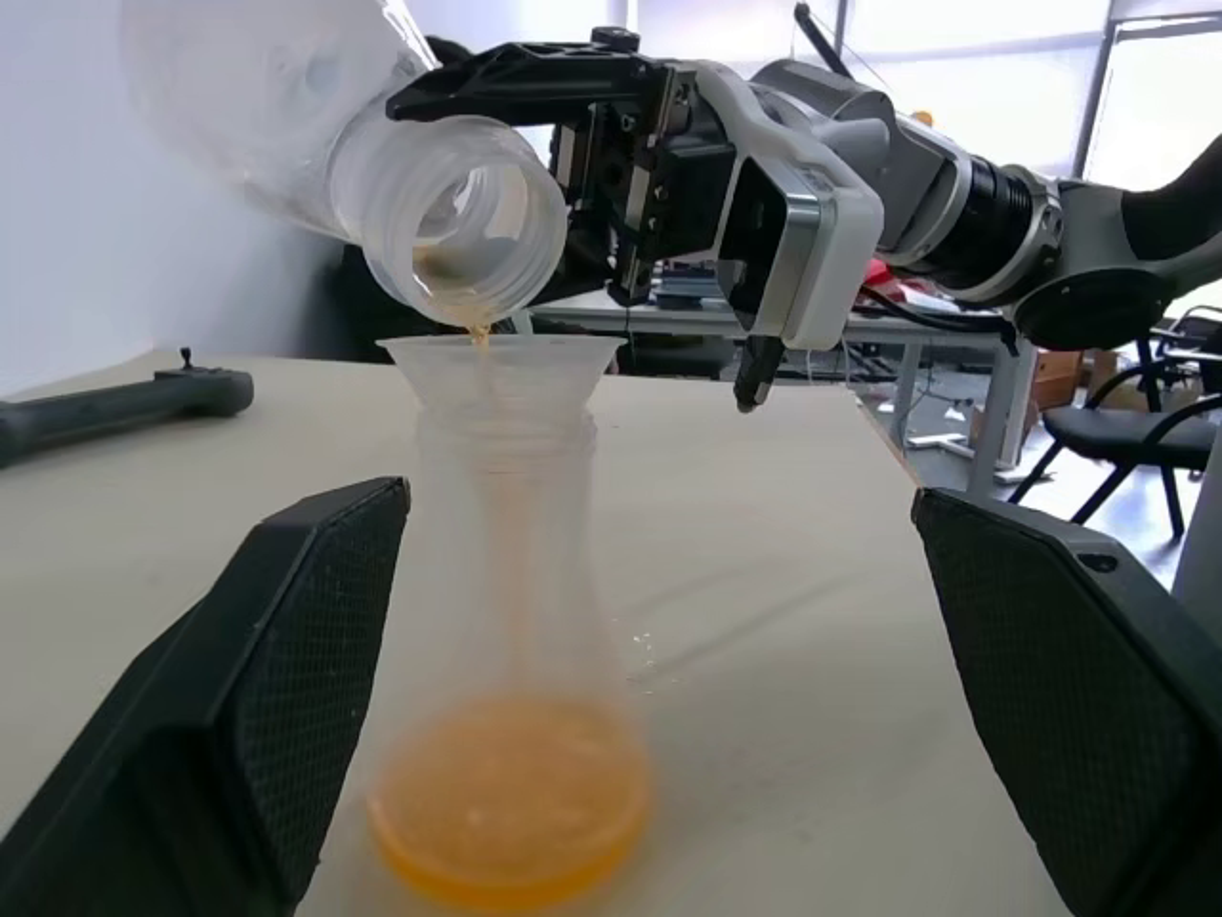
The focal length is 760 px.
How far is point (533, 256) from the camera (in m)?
0.221
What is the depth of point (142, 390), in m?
0.591
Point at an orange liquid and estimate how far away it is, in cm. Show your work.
Location: (510, 807)
Edge pixels: (369, 803), (648, 803)
Span in pixels = 648 − 369 = 279 px
Physical span ≈ 8.5 cm
Depth = focal length × physical span ÷ span in pixels = 760 × 8.5 ÷ 279 = 23.2 cm
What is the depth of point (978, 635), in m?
0.085
